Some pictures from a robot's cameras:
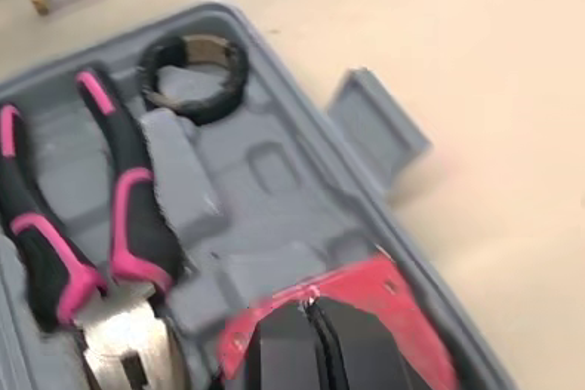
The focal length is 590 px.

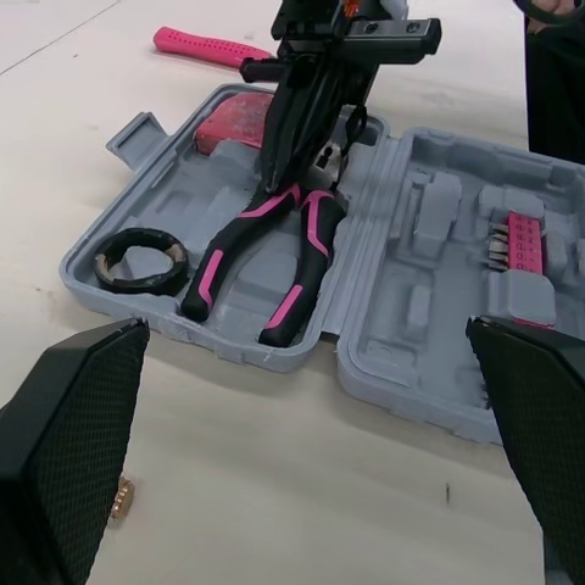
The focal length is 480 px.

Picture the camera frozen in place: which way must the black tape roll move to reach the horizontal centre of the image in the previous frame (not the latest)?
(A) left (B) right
(B)

